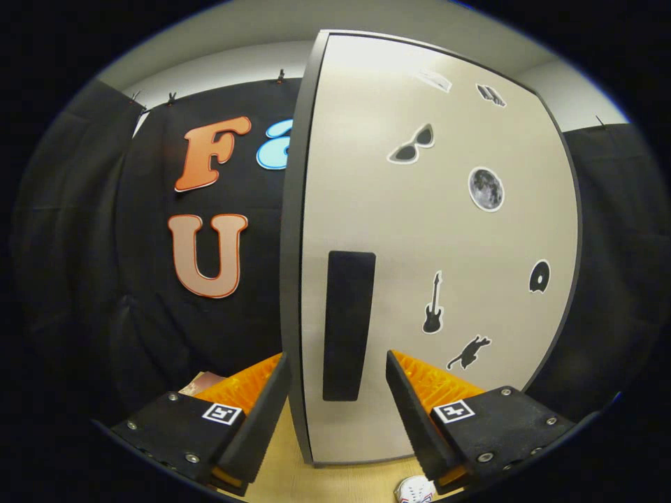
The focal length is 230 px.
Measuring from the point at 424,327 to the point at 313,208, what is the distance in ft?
0.45

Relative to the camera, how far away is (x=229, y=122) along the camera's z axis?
59.9 centimetres

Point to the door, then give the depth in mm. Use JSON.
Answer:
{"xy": [446, 245], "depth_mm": 160}

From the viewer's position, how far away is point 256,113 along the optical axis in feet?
1.98

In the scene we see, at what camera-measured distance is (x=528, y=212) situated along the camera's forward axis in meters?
0.16

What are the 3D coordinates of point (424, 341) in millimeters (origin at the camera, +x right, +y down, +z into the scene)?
(75, 87, 168)

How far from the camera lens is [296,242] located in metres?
0.15

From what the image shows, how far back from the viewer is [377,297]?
0.531 feet

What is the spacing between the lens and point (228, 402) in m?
0.07

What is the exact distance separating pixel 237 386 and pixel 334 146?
18.2cm

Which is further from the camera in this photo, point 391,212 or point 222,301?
point 222,301

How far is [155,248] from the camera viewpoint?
60.0cm

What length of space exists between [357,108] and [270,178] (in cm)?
49.5

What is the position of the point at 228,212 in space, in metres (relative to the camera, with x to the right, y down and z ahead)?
(-0.304, -0.128, 0.592)

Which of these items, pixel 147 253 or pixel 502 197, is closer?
pixel 502 197

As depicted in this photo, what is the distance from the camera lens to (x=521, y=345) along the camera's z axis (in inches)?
6.84

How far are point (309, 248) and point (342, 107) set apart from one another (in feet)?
0.43
